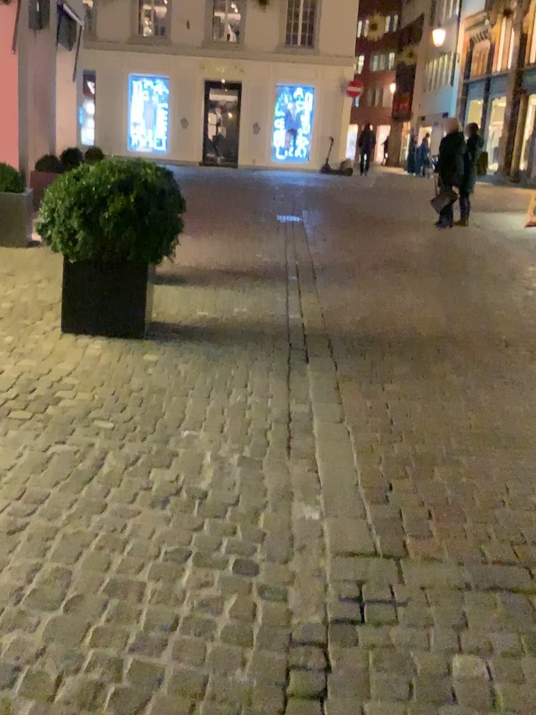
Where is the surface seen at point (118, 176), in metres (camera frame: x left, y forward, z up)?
(0.85, 4.39, 1.03)

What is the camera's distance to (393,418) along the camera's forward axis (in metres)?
3.77

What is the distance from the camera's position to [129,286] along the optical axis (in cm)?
459

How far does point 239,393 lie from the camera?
3988 millimetres

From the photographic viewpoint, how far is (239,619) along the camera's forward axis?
7.17ft

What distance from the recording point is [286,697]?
6.31 ft

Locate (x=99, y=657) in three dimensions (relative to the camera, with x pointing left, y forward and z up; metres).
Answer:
(0.41, 1.96, -0.73)

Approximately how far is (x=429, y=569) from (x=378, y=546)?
0.19m

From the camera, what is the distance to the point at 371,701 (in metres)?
1.93

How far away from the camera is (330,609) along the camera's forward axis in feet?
7.49

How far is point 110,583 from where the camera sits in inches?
88.8

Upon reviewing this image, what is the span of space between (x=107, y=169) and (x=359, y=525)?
8.71ft

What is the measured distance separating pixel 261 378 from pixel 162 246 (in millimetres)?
1087

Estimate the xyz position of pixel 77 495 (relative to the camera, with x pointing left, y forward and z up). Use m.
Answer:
(0.66, 2.73, -0.47)

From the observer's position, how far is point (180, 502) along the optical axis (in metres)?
2.78

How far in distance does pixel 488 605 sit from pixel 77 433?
68.8 inches
